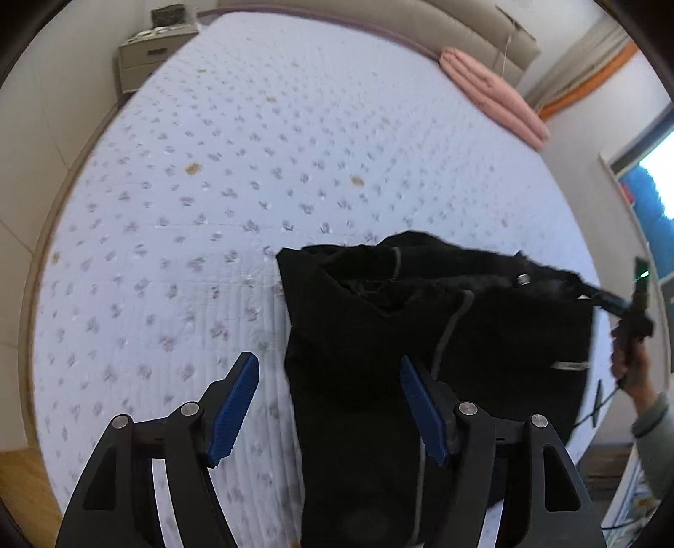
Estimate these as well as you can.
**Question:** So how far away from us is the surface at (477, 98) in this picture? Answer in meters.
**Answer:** The surface at (477, 98) sits about 0.852 m away.

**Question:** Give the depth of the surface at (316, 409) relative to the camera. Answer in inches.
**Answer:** Looks like 8.0 in.

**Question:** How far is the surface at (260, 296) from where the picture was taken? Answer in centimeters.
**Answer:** The surface at (260, 296) sits about 24.9 cm away.

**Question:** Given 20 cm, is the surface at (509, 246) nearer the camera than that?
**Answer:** no

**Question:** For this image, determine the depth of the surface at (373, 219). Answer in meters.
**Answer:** About 0.342 m.

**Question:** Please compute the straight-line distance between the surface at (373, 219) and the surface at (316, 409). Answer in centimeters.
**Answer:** Approximately 24.8 cm.

